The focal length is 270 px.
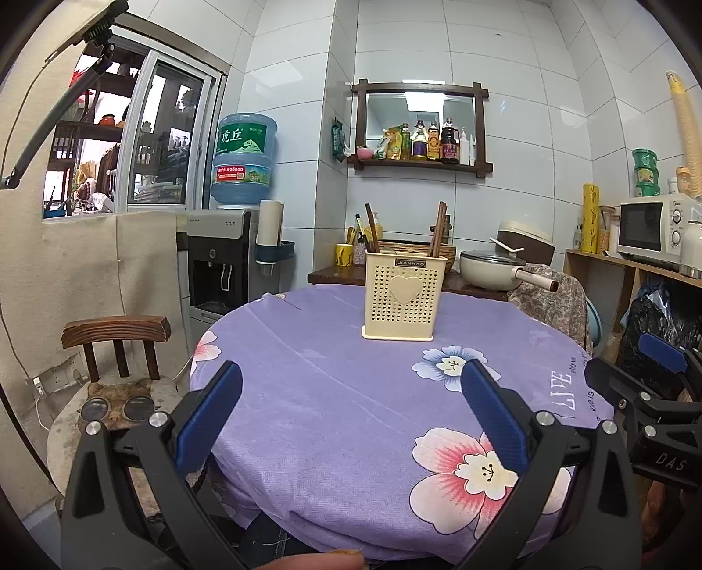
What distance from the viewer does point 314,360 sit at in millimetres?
385

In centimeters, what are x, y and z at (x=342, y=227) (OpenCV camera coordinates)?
(-4.3, -30.5, 142.6)

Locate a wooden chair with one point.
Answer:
(116, 347)

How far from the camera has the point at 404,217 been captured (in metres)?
1.377

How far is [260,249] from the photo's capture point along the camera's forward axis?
942mm

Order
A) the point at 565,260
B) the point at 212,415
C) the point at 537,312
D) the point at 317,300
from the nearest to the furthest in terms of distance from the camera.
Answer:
the point at 212,415 → the point at 317,300 → the point at 537,312 → the point at 565,260

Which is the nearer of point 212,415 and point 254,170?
point 212,415

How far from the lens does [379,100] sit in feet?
4.206

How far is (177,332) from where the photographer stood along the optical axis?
0.978 metres

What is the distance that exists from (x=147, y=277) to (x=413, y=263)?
94.3cm

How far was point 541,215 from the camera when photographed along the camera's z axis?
1153 mm

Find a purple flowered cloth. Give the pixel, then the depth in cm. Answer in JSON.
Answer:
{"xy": [351, 395], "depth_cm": 30.5}

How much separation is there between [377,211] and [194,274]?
37.87 inches

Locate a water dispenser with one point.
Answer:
(224,263)

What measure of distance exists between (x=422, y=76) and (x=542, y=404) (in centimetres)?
163.6

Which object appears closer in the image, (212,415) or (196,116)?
(212,415)

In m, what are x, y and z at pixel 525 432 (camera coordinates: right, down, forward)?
(0.054, 0.046, 0.061)

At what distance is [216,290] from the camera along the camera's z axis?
99.7cm

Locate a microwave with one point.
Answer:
(654, 233)

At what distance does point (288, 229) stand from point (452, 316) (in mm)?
806

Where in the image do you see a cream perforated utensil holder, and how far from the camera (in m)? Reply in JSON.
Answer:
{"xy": [404, 301], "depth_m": 0.459}

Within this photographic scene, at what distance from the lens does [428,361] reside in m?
0.399
